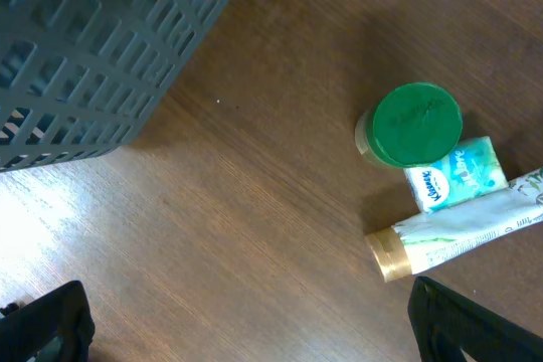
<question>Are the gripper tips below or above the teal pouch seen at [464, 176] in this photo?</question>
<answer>Below.</answer>
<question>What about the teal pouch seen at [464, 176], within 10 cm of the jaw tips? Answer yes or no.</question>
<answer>No.</answer>
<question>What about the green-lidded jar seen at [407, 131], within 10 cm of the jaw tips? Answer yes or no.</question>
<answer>No.</answer>
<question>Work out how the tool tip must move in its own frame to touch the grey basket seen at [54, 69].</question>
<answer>Left by 11.1 cm / up by 4.8 cm / forward by 12.1 cm.</answer>
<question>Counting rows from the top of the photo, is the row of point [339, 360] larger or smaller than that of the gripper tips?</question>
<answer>Larger.</answer>
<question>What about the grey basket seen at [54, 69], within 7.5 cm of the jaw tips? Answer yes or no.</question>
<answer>No.</answer>
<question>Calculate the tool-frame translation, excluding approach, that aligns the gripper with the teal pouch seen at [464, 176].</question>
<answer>Right by 19.4 cm / down by 5.4 cm.</answer>
